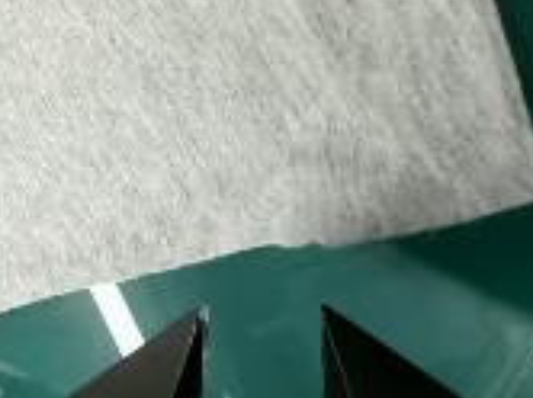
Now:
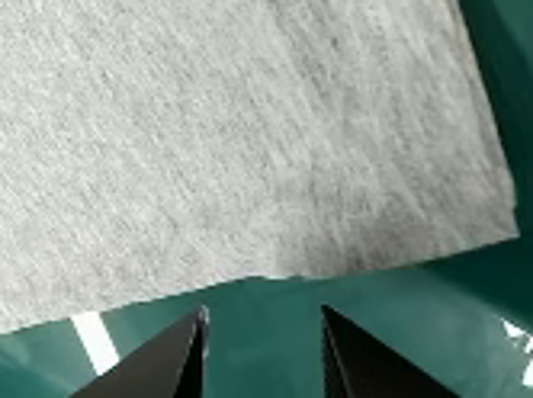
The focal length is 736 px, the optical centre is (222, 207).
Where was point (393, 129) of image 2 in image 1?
[411, 88]
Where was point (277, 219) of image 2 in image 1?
[292, 185]
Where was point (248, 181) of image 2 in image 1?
[262, 146]
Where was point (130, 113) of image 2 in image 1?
[139, 79]
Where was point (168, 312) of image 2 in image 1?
[184, 283]
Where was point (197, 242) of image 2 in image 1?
[210, 210]
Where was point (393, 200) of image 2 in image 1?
[412, 162]
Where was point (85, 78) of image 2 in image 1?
[93, 44]
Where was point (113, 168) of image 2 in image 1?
[124, 136]
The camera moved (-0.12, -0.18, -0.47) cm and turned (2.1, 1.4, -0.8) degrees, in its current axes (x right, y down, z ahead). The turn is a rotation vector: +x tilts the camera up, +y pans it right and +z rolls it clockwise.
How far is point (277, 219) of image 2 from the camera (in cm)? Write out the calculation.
Match in image 1: (292, 185)
Lens distortion: small
With the camera's turn undone = (292, 185) rotated by (-2.1, -1.4, 0.8) degrees = (274, 213)
Parallax in y = 213 - 219 = -6 px, too small to triangulate
Depth by eye ≈ 18.4 cm
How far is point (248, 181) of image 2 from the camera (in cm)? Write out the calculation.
Match in image 1: (262, 146)
Lens distortion: small
With the camera's turn undone = (262, 146) rotated by (-2.1, -1.4, 0.8) degrees = (245, 174)
Parallax in y = 174 - 181 = -7 px, too small to triangulate
Depth by eye ≈ 18.8 cm
